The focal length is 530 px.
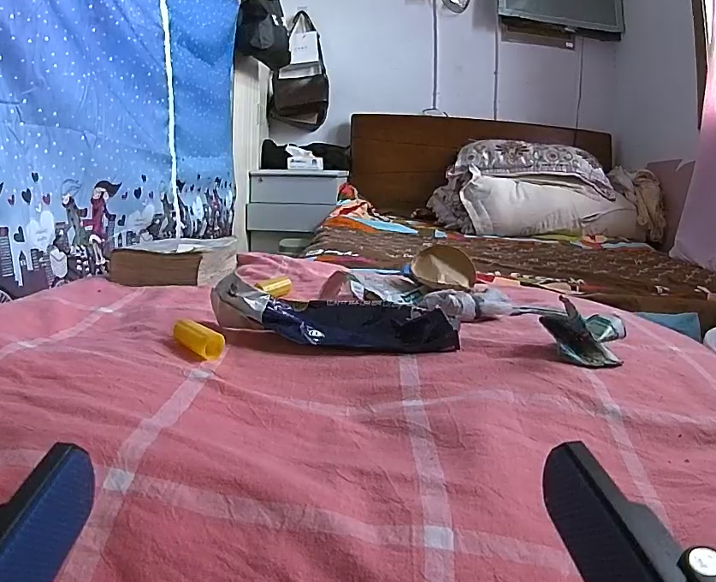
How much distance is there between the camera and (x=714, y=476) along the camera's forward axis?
0.203 m

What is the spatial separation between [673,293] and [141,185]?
51.36 inches

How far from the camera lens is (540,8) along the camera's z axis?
243.0 cm

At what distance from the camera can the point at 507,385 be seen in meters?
0.256

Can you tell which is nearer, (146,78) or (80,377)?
(80,377)

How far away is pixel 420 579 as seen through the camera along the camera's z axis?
13.3 cm

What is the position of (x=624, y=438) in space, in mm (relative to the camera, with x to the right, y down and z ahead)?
(132, 71, 227)

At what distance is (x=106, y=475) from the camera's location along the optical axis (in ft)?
0.506

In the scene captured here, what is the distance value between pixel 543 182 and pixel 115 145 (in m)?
1.746

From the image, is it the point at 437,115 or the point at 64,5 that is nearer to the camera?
the point at 64,5

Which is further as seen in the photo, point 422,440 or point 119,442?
point 422,440

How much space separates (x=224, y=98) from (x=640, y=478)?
1.849 meters

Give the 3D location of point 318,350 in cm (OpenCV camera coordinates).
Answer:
(-2.2, 3.4, 29.6)

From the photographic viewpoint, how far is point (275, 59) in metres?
2.115

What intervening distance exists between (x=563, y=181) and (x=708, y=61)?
859 mm

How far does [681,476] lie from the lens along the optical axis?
0.667 feet

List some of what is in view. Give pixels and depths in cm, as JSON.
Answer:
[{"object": "paper cup", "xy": [442, 269], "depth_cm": 41.6}, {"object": "dark blue wrapper", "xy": [365, 331], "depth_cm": 31.3}, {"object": "yellow cap", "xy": [197, 340], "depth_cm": 27.6}, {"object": "blue dotted wardrobe", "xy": [50, 38], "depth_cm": 76.2}]

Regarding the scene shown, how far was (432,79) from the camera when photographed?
265.1 cm
